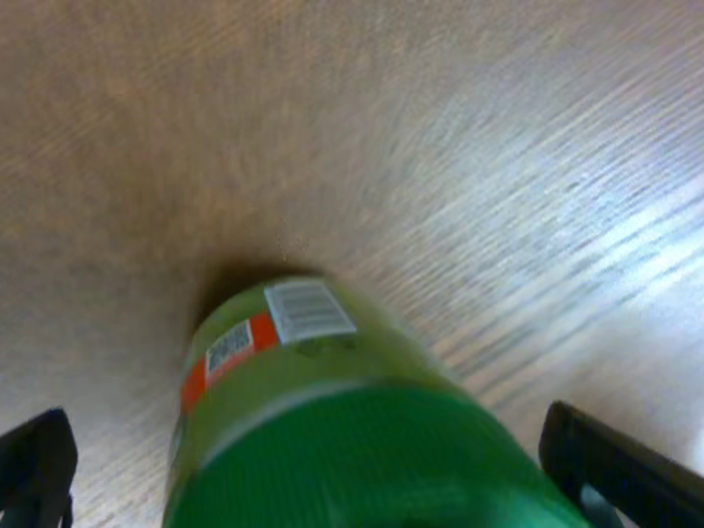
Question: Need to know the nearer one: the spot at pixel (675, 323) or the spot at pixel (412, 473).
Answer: The spot at pixel (412, 473).

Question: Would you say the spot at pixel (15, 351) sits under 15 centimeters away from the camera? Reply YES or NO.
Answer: YES.

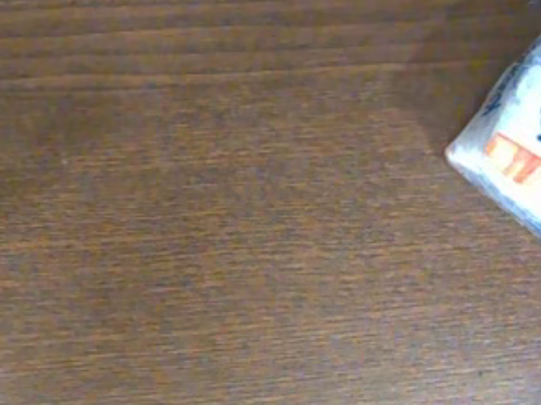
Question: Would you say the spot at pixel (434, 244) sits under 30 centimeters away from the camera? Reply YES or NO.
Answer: YES.

